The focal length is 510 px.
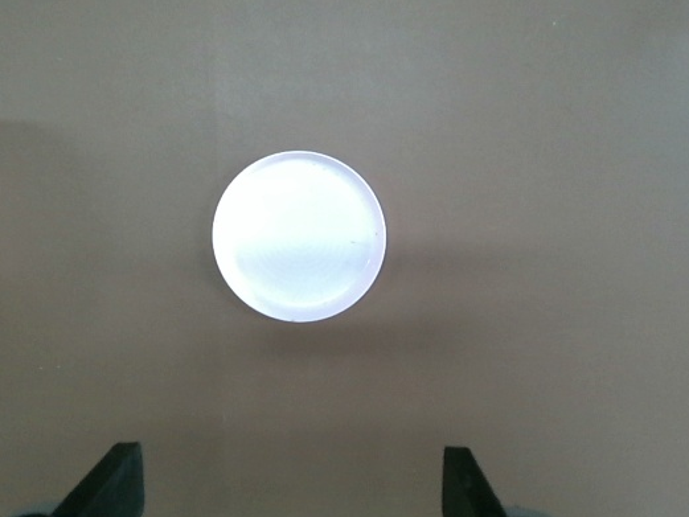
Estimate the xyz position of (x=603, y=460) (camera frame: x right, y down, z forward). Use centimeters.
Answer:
(32.1, 25.1, 63.2)

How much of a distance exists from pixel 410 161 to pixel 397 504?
0.42 m

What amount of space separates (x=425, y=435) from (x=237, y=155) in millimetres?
394

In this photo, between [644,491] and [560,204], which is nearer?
[560,204]

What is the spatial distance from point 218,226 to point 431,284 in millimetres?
243

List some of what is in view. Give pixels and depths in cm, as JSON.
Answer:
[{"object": "empty pale pink plate", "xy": [300, 237], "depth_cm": 56.3}]

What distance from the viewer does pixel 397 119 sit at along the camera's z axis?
54.3 cm

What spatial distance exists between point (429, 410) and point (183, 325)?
30.7cm

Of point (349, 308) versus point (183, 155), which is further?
point (349, 308)

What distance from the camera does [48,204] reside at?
0.55 m

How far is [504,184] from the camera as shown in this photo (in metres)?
0.56

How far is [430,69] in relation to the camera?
0.53 m

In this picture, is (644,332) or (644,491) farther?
(644,491)

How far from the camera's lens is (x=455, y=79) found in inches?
21.14

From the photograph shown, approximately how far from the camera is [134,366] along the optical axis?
23.18 inches

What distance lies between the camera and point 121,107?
0.53m

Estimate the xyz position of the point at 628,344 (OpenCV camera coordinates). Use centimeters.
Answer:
(33.3, 10.1, 60.2)

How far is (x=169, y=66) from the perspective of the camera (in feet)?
1.72
